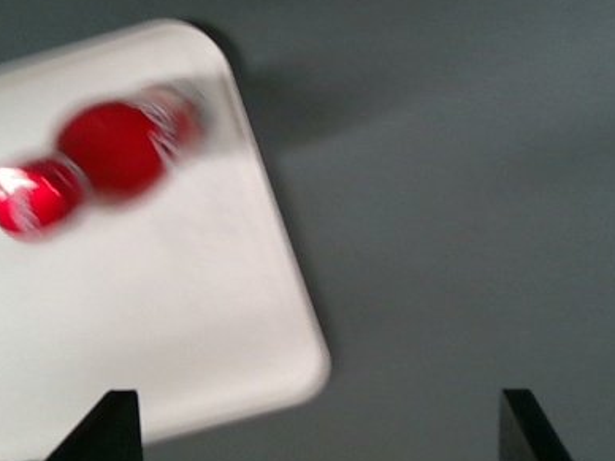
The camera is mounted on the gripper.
What depth would a depth sensor at the camera report for the tray at pixel (45,289)? (in centimetres)
=> 40.3 cm
